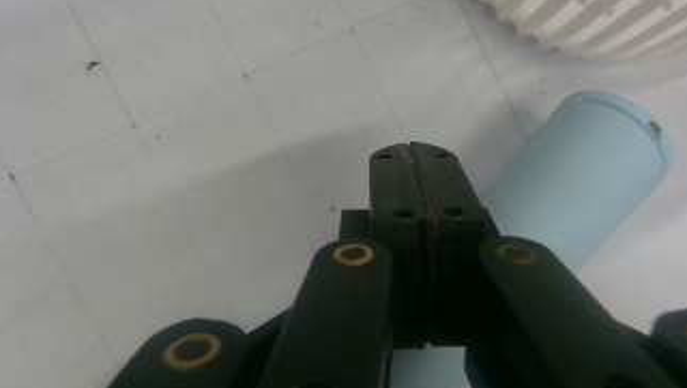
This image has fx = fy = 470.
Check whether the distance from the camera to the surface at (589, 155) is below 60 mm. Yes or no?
No
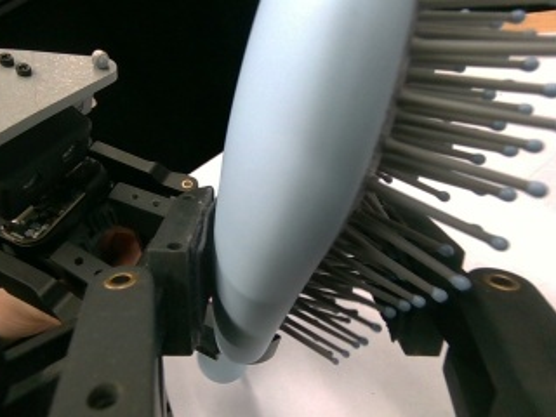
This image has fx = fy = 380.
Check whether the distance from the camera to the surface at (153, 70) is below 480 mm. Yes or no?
No
